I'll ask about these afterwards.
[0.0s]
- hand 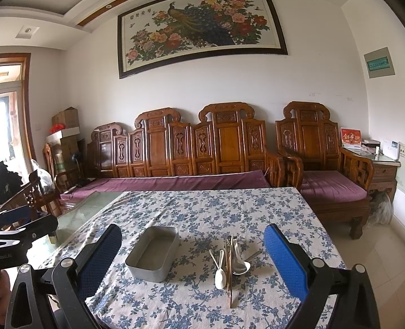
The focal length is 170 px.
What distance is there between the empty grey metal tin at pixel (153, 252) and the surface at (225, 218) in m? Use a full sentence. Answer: The real-world distance between the empty grey metal tin at pixel (153, 252) and the surface at (225, 218) is approximately 0.323 meters.
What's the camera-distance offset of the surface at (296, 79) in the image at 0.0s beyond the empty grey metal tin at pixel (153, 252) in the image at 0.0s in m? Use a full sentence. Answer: The surface at (296, 79) in the image at 0.0s sits deeper in the scene than the empty grey metal tin at pixel (153, 252) in the image at 0.0s, by 0.860 meters.
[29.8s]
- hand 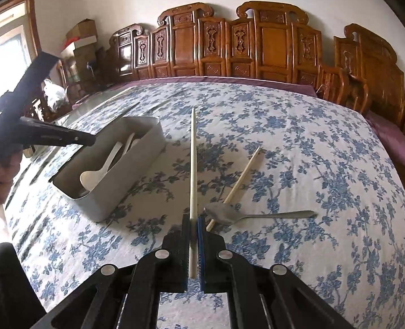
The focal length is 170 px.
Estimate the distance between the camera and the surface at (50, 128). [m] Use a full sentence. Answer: From the viewpoint of this photo, the surface at (50, 128) is 0.126 meters away.
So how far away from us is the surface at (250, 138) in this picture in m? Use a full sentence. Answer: The surface at (250, 138) has a depth from the camera of 0.323 meters.
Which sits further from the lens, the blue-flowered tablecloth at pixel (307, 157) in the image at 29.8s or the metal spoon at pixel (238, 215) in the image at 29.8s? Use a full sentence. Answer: Depth comparison of the metal spoon at pixel (238, 215) in the image at 29.8s and the blue-flowered tablecloth at pixel (307, 157) in the image at 29.8s: the farther is the blue-flowered tablecloth.
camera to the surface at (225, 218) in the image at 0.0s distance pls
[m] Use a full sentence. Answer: Along the camera's viewing axis, the surface at (225, 218) in the image at 0.0s is 0.688 meters out.
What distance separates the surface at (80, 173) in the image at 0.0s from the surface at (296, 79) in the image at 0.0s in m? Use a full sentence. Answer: The segment joining the surface at (80, 173) in the image at 0.0s and the surface at (296, 79) in the image at 0.0s has a length of 2.543 meters.
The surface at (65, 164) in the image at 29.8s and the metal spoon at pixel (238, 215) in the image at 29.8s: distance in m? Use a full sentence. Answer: A straight line from the surface at (65, 164) in the image at 29.8s to the metal spoon at pixel (238, 215) in the image at 29.8s would be 0.291 meters long.
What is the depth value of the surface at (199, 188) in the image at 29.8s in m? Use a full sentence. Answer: The image puts the surface at (199, 188) in the image at 29.8s at a depth of 0.240 meters.
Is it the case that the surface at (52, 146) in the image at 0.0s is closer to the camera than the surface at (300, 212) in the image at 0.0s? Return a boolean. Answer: false
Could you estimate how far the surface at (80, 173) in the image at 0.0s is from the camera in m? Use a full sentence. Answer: By my estimate, the surface at (80, 173) in the image at 0.0s is 1.678 meters from the camera.
